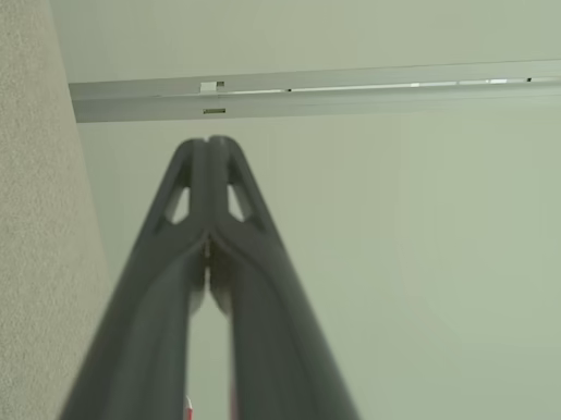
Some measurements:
Q: When you look at this photo, can you tell me which of the two, the point at <339, 269> or the point at <431, 120>, is positioned farther away from the camera that took it?
A: The point at <339, 269>
Q: When you look at this photo, can you tell me which of the two, the point at <407, 381> or the point at <53, 138>, is positioned farther away from the camera that took it?
A: The point at <407, 381>
Q: When you look at this photo, can you tell me which of the two, the point at <382, 5> or the point at <37, 397>, is positioned farther away from the camera that took it?
A: The point at <382, 5>
Q: What is the distance between the camera and the point at <370, 79>?
A: 747 mm
Q: What's the as-the-crow-flies distance from the point at <53, 138> to the point at <37, 397>?
A: 179 mm
Q: Measure how far the point at <382, 5> and the point at <339, 269> are from each other.
A: 425 mm
